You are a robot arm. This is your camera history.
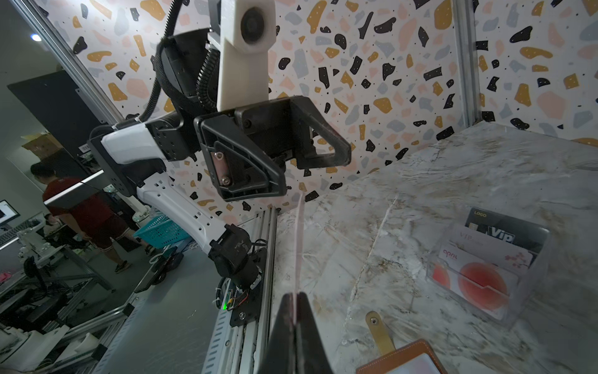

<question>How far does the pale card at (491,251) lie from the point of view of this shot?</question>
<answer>The camera is 29.2 cm from the pale card at (491,251).</answer>
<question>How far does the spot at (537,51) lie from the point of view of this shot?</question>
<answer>Its depth is about 45.6 cm.</answer>
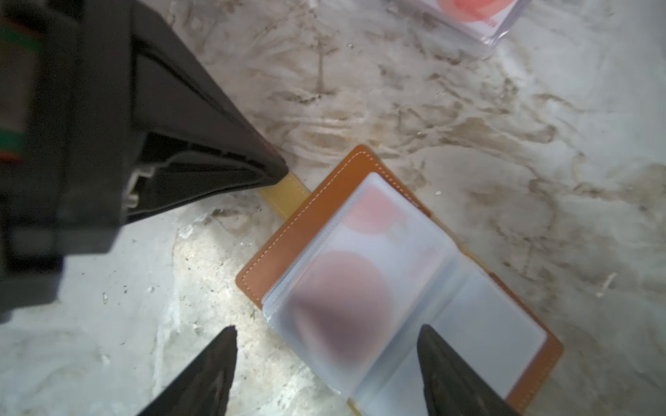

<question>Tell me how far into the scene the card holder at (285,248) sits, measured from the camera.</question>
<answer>13.0 cm from the camera.</answer>
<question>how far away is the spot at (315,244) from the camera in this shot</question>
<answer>12.8 cm from the camera.</answer>
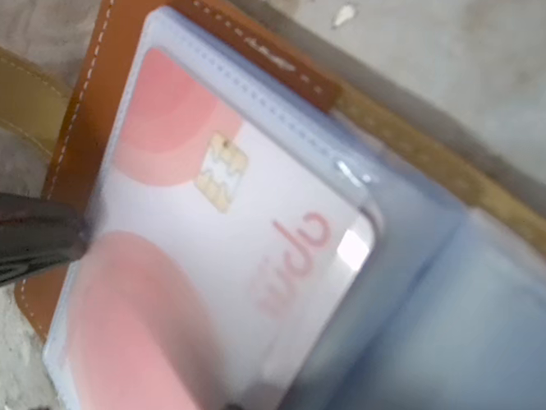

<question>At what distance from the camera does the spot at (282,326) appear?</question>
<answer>That's 9.3 cm.</answer>
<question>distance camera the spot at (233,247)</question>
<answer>Roughly 9.7 cm from the viewpoint.</answer>
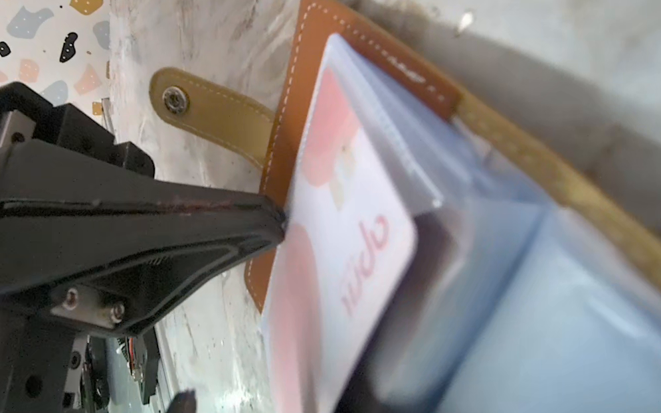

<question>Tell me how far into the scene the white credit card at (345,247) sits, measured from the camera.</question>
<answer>8.5 cm.</answer>
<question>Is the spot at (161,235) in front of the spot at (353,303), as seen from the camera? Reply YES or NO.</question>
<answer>NO.</answer>
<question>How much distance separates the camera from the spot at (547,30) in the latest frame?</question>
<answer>It's about 7.0 cm away.</answer>
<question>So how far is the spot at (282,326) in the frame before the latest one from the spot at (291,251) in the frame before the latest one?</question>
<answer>My estimate is 1.2 cm.</answer>
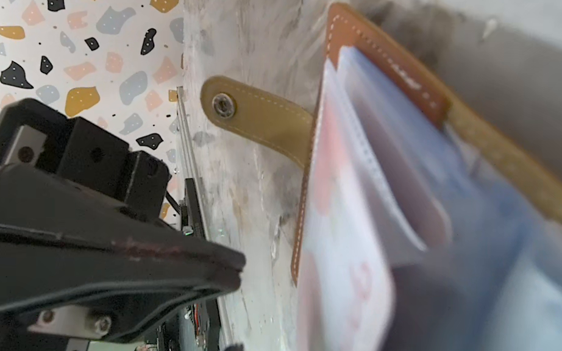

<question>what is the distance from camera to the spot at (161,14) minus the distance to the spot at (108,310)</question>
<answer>44.9 cm, approximately.</answer>
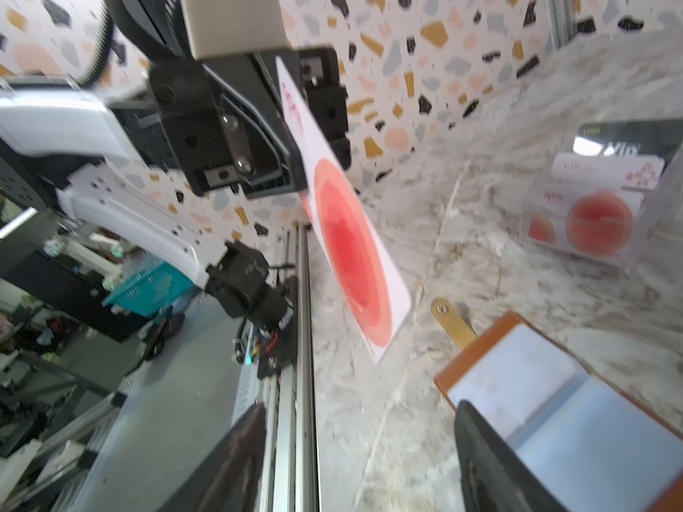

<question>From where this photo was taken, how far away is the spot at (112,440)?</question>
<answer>Approximately 60.0 cm.</answer>
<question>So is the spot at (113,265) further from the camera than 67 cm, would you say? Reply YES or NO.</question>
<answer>YES.</answer>
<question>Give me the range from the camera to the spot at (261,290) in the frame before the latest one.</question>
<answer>Roughly 22.9 cm.</answer>
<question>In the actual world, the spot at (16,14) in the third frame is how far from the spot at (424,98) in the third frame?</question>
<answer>About 11.9 cm.</answer>
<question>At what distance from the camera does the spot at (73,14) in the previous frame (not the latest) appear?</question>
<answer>It's roughly 57.0 cm from the lens.</answer>
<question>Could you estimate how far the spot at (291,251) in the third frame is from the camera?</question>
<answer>The spot at (291,251) in the third frame sits about 9.0 cm away.</answer>
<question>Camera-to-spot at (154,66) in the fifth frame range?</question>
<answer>Roughly 64.2 cm from the viewpoint.</answer>
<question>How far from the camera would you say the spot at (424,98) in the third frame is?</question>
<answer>About 8.8 cm from the camera.</answer>
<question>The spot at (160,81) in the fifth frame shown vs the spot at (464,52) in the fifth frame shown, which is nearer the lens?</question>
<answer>The spot at (464,52) in the fifth frame shown is closer to the camera.</answer>
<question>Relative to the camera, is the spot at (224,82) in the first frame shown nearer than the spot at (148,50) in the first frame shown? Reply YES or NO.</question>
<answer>YES.</answer>
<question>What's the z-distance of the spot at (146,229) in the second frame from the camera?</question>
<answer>It's roughly 13.6 cm from the lens.</answer>
